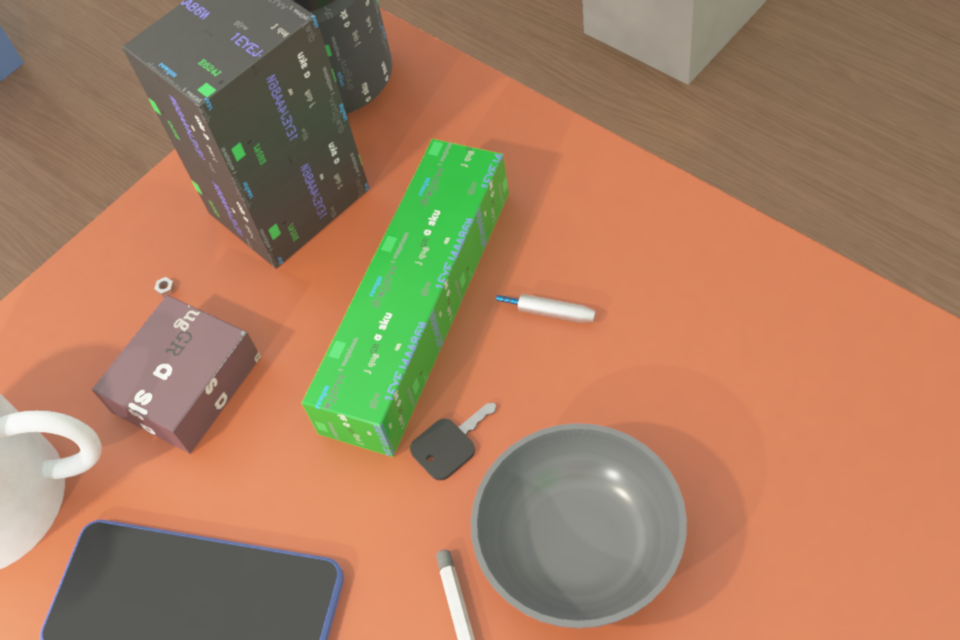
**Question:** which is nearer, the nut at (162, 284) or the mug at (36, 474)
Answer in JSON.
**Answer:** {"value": "mug"}

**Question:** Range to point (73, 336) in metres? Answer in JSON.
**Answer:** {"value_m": 0.650}

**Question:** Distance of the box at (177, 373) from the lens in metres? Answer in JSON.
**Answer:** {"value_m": 0.595}

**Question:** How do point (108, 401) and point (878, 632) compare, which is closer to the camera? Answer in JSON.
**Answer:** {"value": "point (878, 632)"}

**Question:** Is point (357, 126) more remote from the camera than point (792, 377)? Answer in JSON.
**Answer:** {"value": true}

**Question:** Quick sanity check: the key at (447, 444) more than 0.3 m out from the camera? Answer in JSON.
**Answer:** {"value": true}

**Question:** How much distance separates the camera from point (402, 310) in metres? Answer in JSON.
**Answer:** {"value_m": 0.589}

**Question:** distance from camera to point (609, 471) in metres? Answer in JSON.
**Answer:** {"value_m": 0.558}

